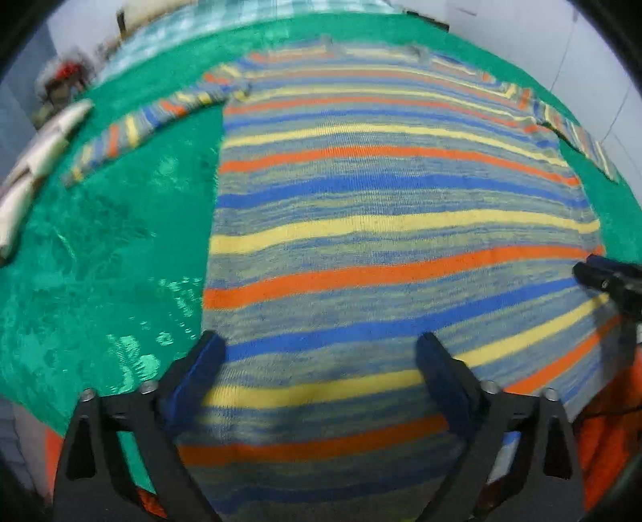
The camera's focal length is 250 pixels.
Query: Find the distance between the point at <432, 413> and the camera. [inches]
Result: 3.6 inches.
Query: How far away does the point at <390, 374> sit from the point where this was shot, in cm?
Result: 10.0 centimetres.
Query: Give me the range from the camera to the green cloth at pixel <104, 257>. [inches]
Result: 5.4 inches.
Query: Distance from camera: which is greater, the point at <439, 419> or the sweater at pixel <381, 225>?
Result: The sweater at pixel <381, 225>.
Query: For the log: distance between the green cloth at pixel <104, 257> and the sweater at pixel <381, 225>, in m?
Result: 0.194 metres.
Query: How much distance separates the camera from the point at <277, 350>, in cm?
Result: 10.7 centimetres.
